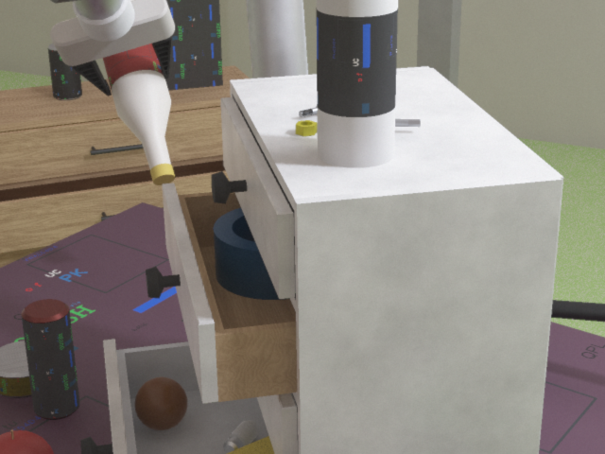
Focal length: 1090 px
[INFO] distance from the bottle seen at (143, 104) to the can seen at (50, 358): 403mm
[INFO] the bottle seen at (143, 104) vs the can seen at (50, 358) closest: The can
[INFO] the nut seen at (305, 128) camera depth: 888mm
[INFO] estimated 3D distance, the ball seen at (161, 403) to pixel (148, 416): 18mm
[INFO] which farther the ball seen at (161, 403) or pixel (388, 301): The ball seen at (161, 403)
